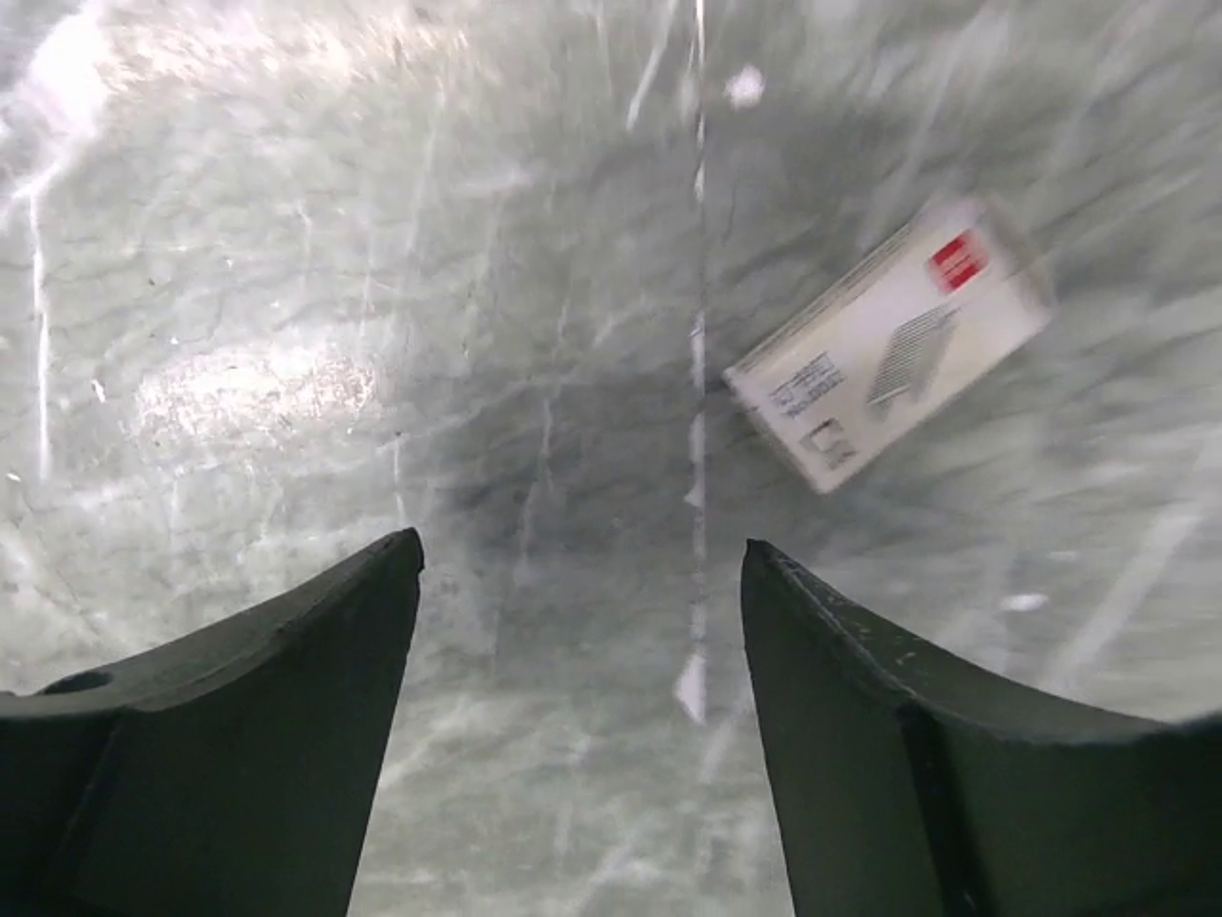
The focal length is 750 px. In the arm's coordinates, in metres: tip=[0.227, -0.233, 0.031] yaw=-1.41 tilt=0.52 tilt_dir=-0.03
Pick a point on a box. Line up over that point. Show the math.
Box: pixel (888, 344)
Spot straight below the gripper: (572, 504)
Offset right in the picture ≈ 0.060 m
Offset up in the picture ≈ 0.040 m
Picture right, in the arm's axes = (cos(yaw), sin(yaw)) = (cos(-1.41), sin(-1.41)) = (0.160, -0.987)
Picture up, in the arm's axes = (-sin(yaw), cos(yaw)) = (0.987, 0.160)
Move = offset right × picture right + offset up × picture up = 0.060 × (0.160, -0.987) + 0.040 × (0.987, 0.160) = (0.049, -0.053) m
Target = tip + move = (0.227, -0.233) + (0.049, -0.053) = (0.276, -0.286) m
Distance to move = √(0.049² + (-0.053)²) = 0.072 m
Lined up before the move (within 0.02 m)? 0.072 ≥ 0.02, so no
